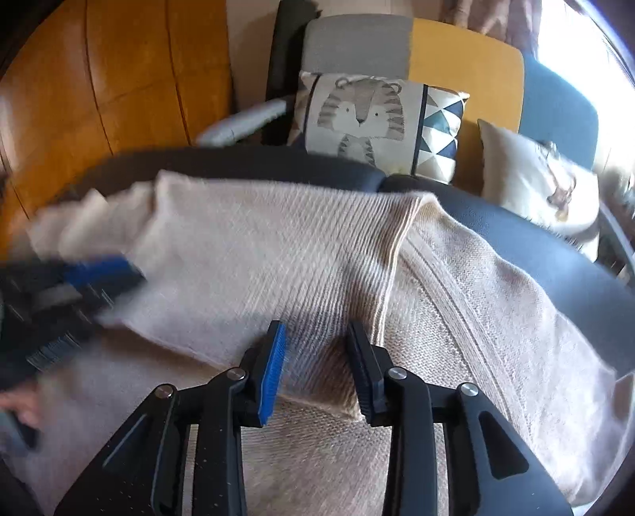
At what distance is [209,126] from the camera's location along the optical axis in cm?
103.0

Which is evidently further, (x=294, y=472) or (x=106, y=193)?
(x=106, y=193)

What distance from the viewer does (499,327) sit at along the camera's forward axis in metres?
0.126

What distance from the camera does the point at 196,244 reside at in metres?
0.173

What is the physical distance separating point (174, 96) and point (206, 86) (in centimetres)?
20.6

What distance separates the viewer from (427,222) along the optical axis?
0.181m

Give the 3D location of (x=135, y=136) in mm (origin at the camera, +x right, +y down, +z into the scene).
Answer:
(-707, -515, 684)

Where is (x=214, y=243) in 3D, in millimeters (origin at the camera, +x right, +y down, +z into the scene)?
(-72, -16, 172)

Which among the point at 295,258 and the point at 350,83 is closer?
the point at 295,258

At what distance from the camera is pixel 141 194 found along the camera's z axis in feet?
0.850

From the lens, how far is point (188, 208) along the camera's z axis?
203 mm

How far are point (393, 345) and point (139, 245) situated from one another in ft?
0.710

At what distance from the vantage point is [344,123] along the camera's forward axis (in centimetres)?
59.7

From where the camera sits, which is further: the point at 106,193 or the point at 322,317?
the point at 106,193

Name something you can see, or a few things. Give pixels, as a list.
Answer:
- pale deer cushion (544,186)

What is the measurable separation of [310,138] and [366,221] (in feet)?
1.941

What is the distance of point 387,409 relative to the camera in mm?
68

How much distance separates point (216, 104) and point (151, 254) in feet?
4.025
